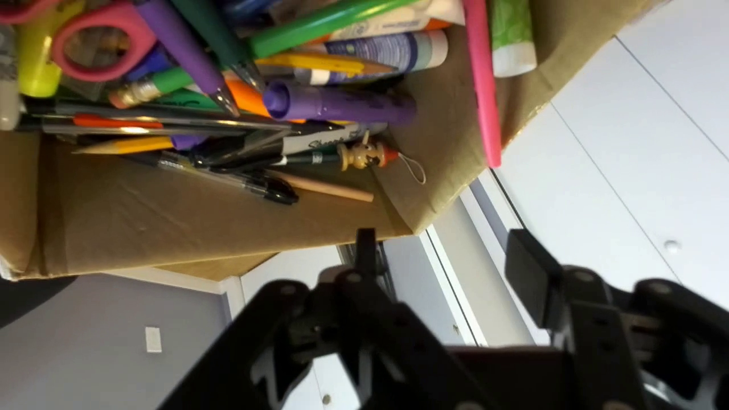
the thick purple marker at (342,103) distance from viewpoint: 22 centimetres
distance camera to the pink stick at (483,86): 19 centimetres
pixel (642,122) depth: 162 centimetres
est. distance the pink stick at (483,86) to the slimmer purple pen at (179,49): 13 centimetres
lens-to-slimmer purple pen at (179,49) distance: 16 centimetres
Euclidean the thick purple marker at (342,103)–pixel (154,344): 248 centimetres
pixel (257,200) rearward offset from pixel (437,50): 4 centimetres
